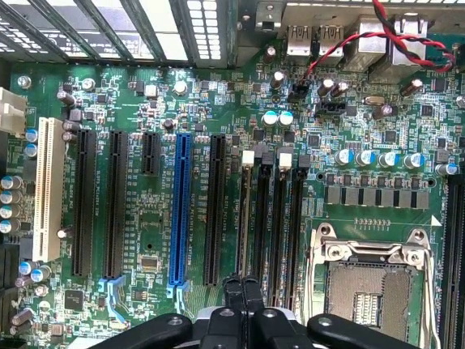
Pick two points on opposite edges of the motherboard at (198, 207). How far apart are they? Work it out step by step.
Actual size ~ 26.9 cm
Edges: (15, 216), (447, 195)
Apparent size = sqrt((447 - 15)**2 + (216 - 195)**2) = 433 px
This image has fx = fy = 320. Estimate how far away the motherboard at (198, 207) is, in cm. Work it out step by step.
Distance = focal length * actual size / apparent size = 320 * 26.9 / 433 = 19.9 cm
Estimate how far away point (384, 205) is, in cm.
18.7
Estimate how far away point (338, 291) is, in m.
0.193
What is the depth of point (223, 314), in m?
0.112
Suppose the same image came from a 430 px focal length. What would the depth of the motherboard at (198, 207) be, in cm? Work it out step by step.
Distance = focal length * actual size / apparent size = 430 * 26.9 / 433 = 26.7 cm
